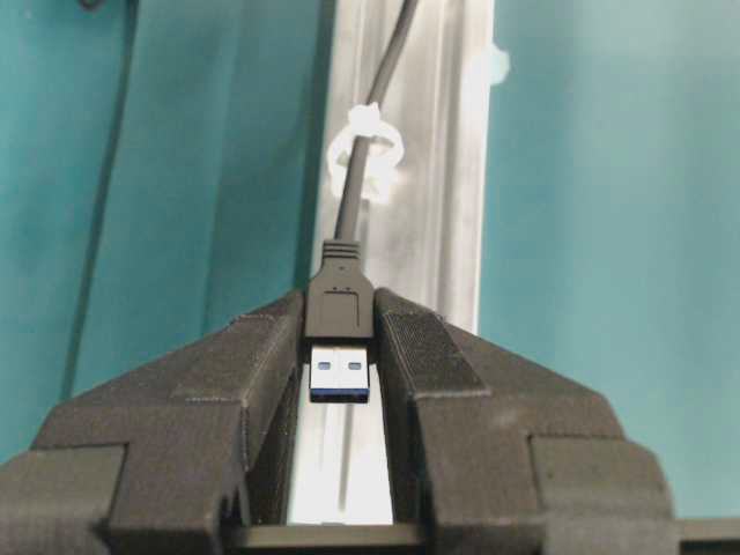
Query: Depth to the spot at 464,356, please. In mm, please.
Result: 105 millimeters
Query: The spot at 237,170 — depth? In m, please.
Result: 0.298 meters
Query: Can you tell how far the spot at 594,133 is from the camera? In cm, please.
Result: 29.9 centimeters
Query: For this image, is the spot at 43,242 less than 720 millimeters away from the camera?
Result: yes
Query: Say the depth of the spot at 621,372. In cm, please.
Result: 27.8 centimeters
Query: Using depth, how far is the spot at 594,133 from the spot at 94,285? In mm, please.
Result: 209 millimeters
